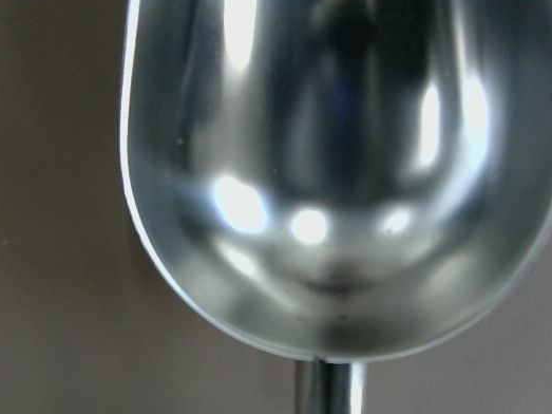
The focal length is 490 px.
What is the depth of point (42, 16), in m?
0.137
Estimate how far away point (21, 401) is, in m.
0.187
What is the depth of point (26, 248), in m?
0.163
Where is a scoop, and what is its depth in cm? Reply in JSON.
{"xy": [345, 160], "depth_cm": 13.9}
